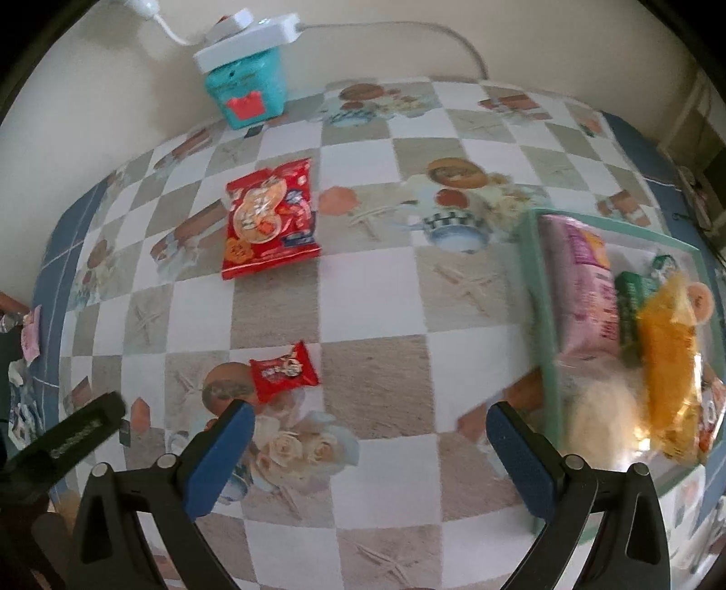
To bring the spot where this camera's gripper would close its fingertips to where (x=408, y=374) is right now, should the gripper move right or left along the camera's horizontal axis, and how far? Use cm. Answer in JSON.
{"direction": "right", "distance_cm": 2.3}

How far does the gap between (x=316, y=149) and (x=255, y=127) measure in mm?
108

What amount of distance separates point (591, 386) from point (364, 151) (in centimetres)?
24.9

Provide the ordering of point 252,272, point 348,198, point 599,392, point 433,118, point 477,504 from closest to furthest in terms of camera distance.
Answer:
1. point 599,392
2. point 477,504
3. point 252,272
4. point 348,198
5. point 433,118

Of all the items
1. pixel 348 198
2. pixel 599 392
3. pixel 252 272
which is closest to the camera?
pixel 599 392

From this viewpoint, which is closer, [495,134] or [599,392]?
[599,392]

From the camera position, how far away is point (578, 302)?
0.131 meters

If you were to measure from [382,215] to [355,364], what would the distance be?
10.8 centimetres

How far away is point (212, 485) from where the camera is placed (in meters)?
0.066

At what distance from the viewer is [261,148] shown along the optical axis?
234mm

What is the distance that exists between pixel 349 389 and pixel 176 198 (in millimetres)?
269

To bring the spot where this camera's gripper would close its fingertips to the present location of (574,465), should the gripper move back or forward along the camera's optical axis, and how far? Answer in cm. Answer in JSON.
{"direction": "back", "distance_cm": 7.2}

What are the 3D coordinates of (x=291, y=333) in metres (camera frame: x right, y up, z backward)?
(-0.049, -0.009, -0.176)

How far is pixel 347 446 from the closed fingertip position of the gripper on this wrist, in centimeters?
4.8

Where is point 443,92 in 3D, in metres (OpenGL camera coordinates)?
(0.091, 0.271, -0.242)

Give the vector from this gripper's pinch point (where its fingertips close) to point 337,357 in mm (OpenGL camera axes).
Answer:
(-20, 13, -40)

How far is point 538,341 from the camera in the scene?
160 millimetres

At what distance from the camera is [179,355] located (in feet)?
0.583

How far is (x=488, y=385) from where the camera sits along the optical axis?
15.7cm

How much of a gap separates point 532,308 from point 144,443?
317mm

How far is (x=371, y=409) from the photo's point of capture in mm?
159

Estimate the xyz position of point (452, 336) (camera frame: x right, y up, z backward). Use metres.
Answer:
(0.052, -0.010, -0.168)

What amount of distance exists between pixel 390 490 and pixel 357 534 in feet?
0.126

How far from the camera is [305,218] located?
0.619 ft

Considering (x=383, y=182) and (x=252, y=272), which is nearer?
(x=252, y=272)

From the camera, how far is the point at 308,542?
0.445ft

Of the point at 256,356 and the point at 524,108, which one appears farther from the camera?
the point at 524,108
